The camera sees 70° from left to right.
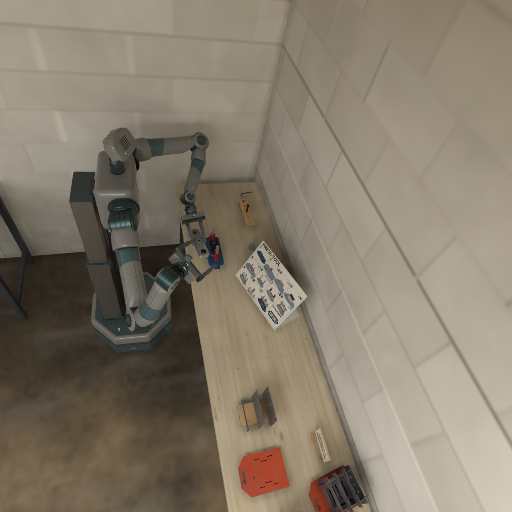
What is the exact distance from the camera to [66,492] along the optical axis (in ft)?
7.056

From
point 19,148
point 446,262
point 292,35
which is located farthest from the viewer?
point 19,148

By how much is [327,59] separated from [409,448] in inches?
64.70

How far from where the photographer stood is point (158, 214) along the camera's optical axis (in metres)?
2.995

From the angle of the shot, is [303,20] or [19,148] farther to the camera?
[19,148]

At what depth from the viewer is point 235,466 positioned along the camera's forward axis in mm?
1628

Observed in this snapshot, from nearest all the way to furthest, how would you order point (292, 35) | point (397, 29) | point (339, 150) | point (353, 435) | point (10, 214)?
point (397, 29), point (339, 150), point (353, 435), point (292, 35), point (10, 214)

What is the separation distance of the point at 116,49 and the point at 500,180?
1918 mm

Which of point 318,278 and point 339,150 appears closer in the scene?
point 339,150

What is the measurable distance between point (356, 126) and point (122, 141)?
971 millimetres

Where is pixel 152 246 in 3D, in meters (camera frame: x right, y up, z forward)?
(-0.941, 0.086, 3.303)

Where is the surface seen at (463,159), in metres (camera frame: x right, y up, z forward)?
(0.570, 0.265, 0.998)

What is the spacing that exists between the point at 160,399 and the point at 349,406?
4.610ft

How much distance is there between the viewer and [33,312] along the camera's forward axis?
2754 millimetres

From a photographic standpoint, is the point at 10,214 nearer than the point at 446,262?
No

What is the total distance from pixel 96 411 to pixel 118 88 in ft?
6.735

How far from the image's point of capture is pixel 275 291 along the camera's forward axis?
2046 millimetres

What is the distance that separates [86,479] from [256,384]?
1291mm

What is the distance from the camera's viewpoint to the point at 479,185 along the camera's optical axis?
95.8 centimetres

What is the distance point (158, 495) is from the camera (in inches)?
87.37

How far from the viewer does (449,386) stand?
44.22 inches

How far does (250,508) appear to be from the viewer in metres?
1.545

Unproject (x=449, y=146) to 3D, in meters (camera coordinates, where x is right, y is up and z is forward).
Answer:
(0.554, 0.313, 1.039)
